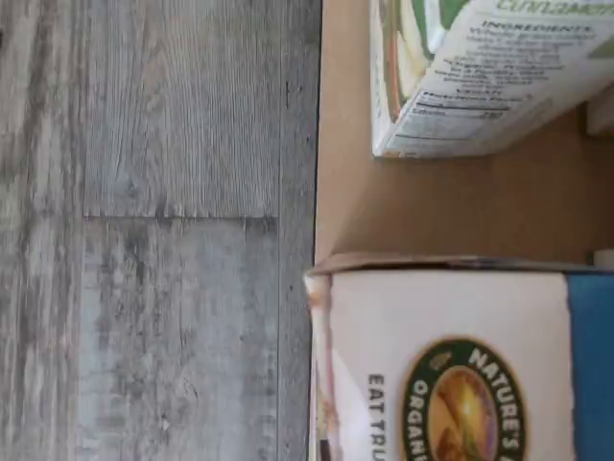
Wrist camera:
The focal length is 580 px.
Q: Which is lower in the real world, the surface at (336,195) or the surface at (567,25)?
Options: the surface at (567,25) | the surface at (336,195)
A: the surface at (336,195)
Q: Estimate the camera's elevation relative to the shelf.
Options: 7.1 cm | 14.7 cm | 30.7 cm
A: 30.7 cm
